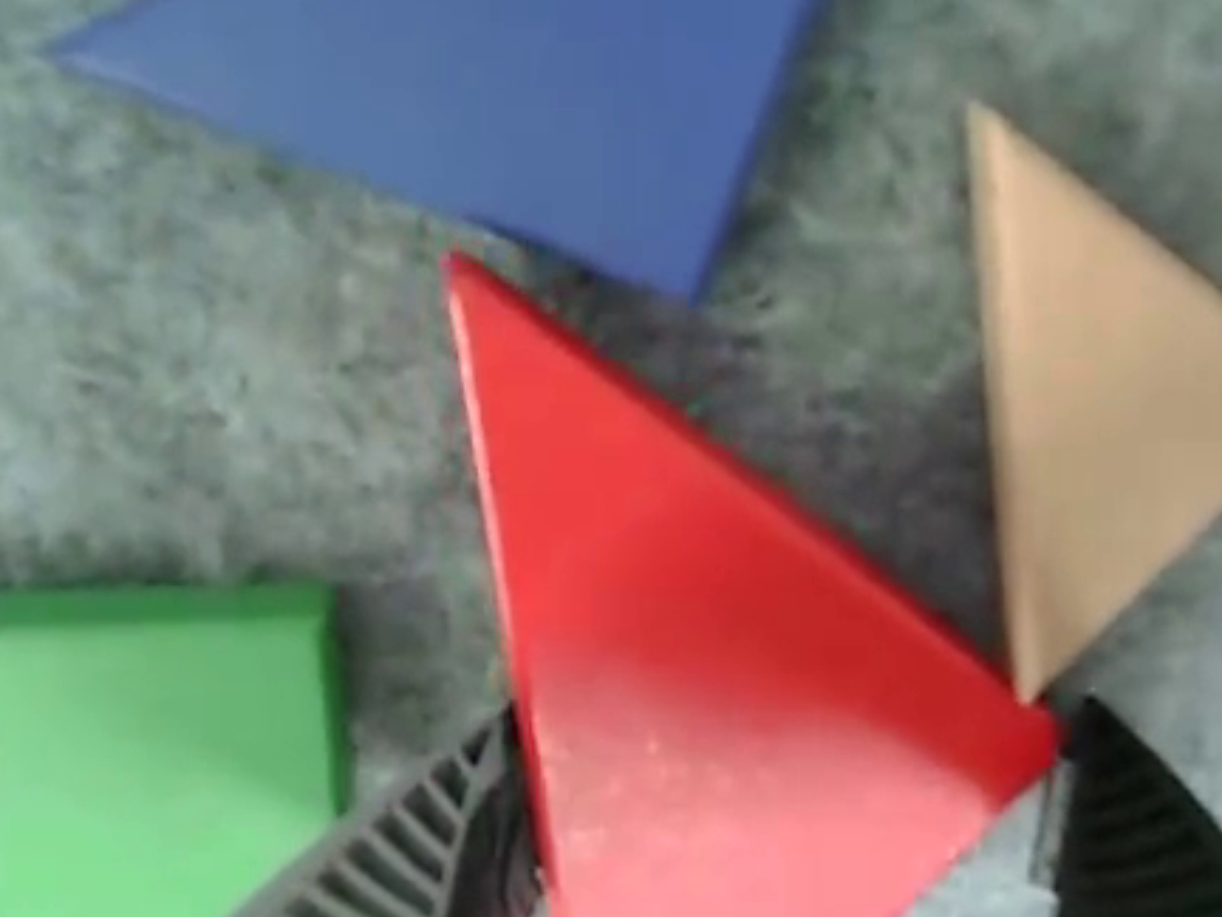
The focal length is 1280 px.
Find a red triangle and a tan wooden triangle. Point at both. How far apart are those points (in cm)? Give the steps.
Red triangle: pixel (765, 748), depth ≈ 11.5 cm
Tan wooden triangle: pixel (1144, 400), depth ≈ 11.1 cm
Offset across the image ≈ 4.5 cm
Depth offset = 11.5 − 11.1 = 0.4 cm
Distance = √(offset across the image² + depth offset²) = √(4.5² + 0.4²) = 4.5 cm
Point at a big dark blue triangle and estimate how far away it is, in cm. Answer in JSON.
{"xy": [547, 75], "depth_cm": 10.1}
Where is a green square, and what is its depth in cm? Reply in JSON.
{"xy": [131, 754], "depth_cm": 12.1}
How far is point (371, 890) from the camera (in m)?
0.10
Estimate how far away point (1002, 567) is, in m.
0.12
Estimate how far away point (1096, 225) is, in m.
0.11
